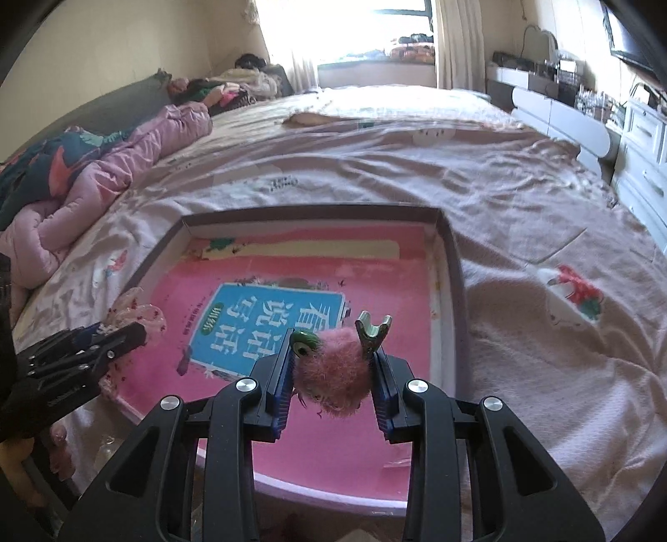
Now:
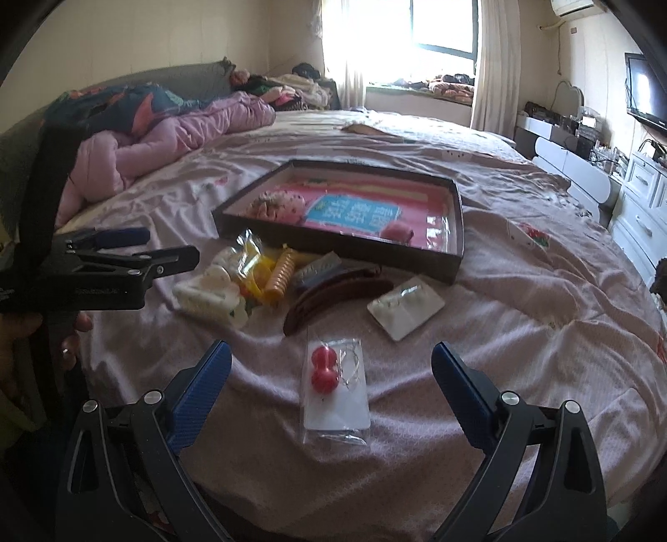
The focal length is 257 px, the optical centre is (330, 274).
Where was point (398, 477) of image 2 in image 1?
out of view
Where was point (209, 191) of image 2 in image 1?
[105, 285]
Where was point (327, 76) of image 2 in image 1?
[273, 62]
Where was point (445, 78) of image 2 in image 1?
[401, 40]
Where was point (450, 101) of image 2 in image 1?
[410, 64]
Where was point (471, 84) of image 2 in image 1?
[431, 42]
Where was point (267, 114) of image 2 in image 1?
[202, 123]
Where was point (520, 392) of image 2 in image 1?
out of view
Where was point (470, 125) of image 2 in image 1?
[437, 85]
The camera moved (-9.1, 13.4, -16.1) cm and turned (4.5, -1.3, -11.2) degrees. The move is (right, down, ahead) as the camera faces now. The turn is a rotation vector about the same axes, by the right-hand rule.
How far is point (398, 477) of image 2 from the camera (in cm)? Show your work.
Match in image 1: out of view, so can't triangulate
Estimated depth ≈ 10.7 cm
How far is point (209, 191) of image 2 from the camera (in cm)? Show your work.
Match in image 1: (105, 285)
Lens distortion: too large to triangulate
Estimated depth ≈ 43.8 cm
